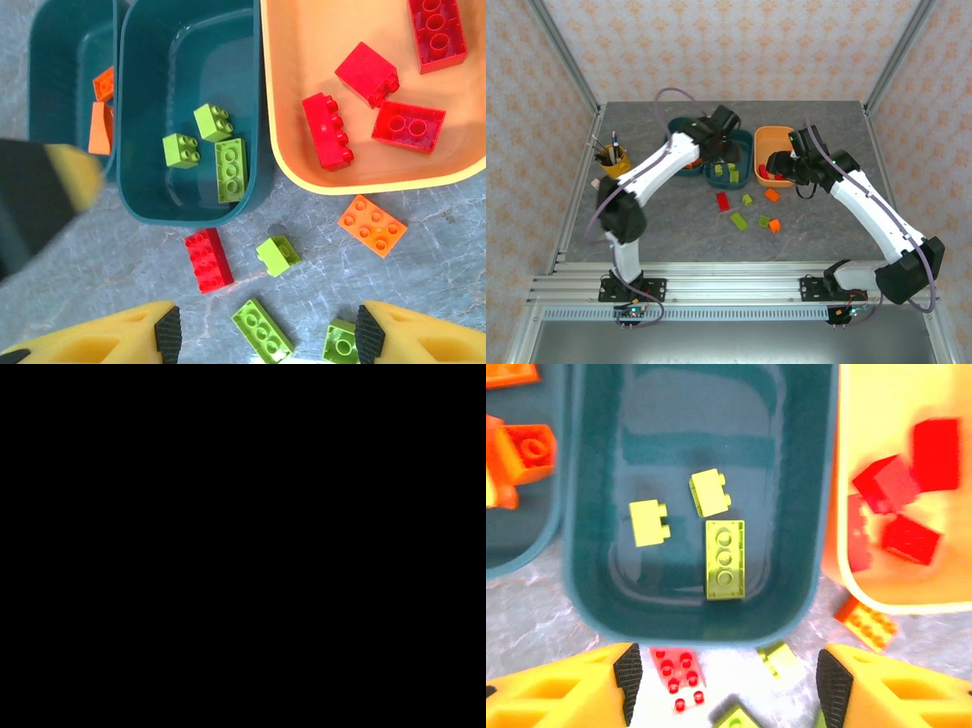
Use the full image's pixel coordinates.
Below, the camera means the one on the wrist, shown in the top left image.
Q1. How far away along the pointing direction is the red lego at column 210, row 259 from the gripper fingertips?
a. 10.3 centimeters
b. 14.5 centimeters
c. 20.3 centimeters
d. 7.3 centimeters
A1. c

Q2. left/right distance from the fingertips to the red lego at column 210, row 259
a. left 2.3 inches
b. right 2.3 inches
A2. a

